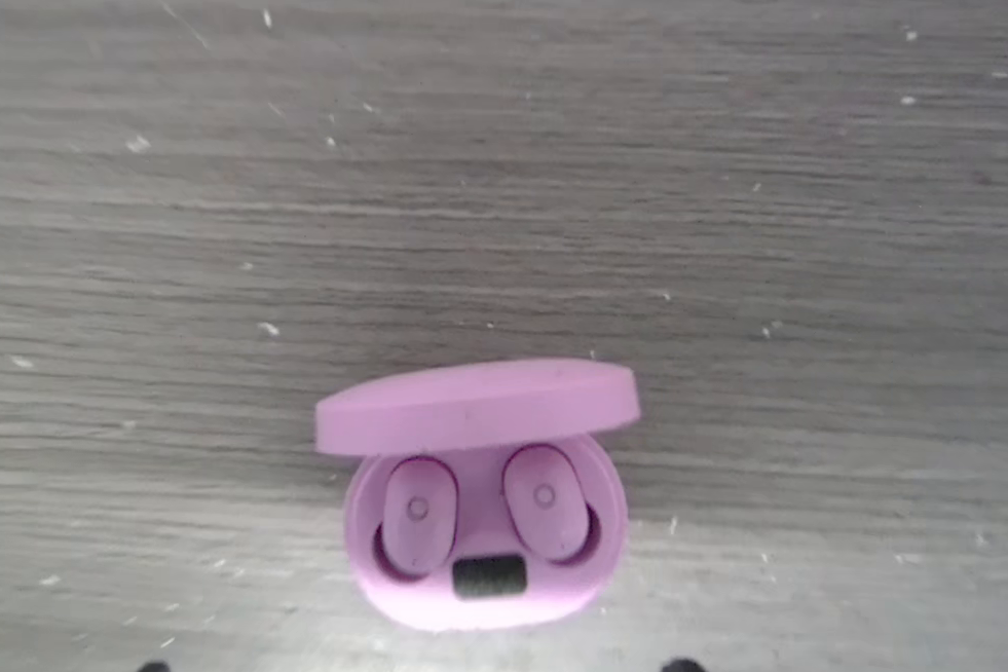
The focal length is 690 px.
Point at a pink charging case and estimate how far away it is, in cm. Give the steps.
Position in the image: (482, 523)
Edges: (344, 512), (621, 481)
Span in the image = sqrt((621 - 344)^2 + (512 - 481)^2) = 279 px
Actual span ≈ 5.6 cm
Distance from the camera = focal length * actual span / span in the image = 690 * 5.6 / 279 = 13.8 cm
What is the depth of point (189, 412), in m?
0.164
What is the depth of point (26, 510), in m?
0.166
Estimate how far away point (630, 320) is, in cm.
16.0
